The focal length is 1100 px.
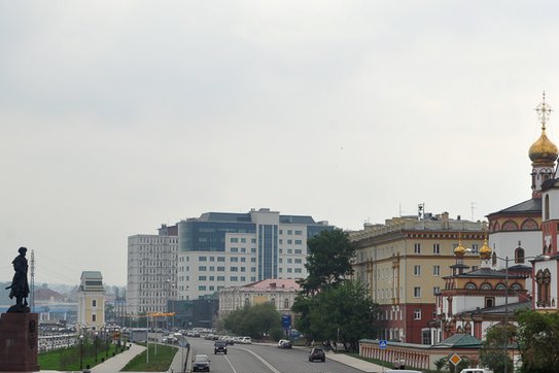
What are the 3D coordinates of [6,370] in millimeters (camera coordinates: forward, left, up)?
(70470, 17318, -11682)

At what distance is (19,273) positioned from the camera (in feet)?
246

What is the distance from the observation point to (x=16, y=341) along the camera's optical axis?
71299 millimetres

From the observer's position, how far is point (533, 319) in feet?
169

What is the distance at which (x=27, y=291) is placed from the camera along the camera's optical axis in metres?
75.1

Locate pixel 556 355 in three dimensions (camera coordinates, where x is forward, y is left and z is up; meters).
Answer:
(50.65, -12.91, -7.89)

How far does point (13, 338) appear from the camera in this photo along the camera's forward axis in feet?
234

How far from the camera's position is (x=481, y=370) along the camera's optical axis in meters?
74.8

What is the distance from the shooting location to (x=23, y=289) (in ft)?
244

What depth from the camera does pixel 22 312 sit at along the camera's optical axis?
72080 mm

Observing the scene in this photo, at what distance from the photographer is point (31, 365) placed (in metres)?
72.0
